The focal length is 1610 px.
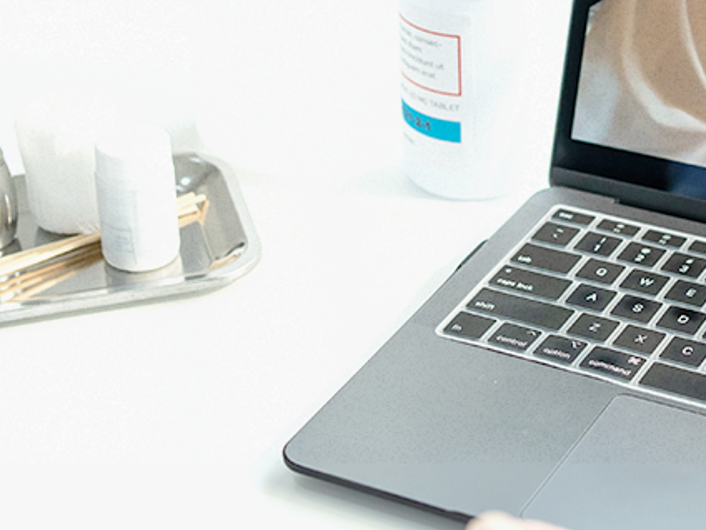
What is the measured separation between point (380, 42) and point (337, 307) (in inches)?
8.1

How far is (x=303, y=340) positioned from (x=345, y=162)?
17 centimetres

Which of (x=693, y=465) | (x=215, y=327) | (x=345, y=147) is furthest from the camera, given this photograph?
(x=345, y=147)

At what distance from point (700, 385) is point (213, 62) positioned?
366 mm

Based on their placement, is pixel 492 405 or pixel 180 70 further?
pixel 180 70

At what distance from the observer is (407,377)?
2.28 ft

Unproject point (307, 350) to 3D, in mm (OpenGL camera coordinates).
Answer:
(-20, -38, -745)

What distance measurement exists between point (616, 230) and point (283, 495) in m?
0.22

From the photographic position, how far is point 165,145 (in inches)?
31.2

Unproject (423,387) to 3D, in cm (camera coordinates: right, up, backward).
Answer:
(3, -5, -69)

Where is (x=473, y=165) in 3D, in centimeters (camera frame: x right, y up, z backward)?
(6, 5, -84)

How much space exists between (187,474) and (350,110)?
297 millimetres

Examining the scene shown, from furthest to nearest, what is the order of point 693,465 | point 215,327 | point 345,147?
point 345,147
point 215,327
point 693,465

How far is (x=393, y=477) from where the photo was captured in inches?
25.2

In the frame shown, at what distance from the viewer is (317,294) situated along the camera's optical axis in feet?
2.58

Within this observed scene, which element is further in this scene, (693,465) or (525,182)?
(525,182)

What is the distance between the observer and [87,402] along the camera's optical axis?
716 millimetres

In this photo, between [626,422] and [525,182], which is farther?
[525,182]

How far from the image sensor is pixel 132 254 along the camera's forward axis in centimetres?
79

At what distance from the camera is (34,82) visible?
101 centimetres

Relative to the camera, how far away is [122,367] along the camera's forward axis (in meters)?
0.74

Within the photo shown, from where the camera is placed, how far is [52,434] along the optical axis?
0.70 metres

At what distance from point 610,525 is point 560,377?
98 mm
